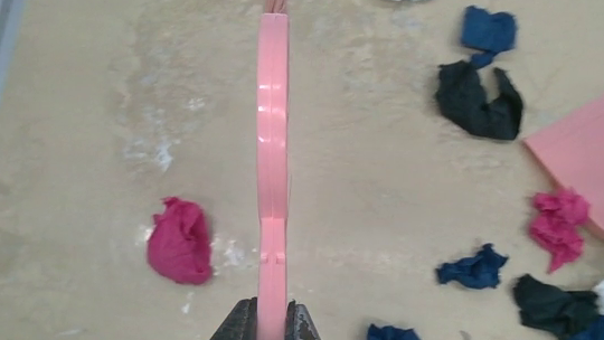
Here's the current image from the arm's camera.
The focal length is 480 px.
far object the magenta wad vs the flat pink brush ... The magenta wad.
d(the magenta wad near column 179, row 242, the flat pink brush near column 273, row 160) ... 25.8 centimetres.
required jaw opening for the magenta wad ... 5.0 centimetres.
